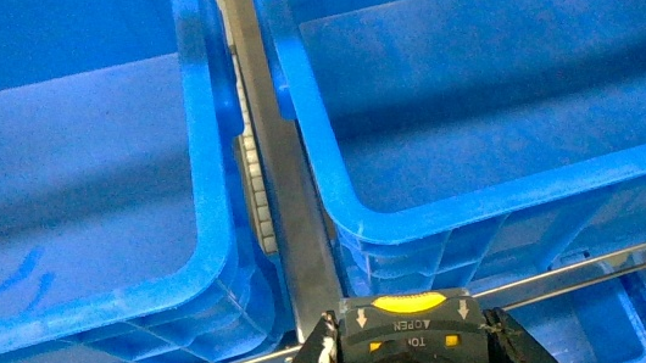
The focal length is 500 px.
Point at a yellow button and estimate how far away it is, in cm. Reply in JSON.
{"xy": [417, 302], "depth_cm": 9.0}
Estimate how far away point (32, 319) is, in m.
0.196
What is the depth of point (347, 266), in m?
0.327
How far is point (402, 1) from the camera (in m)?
0.493
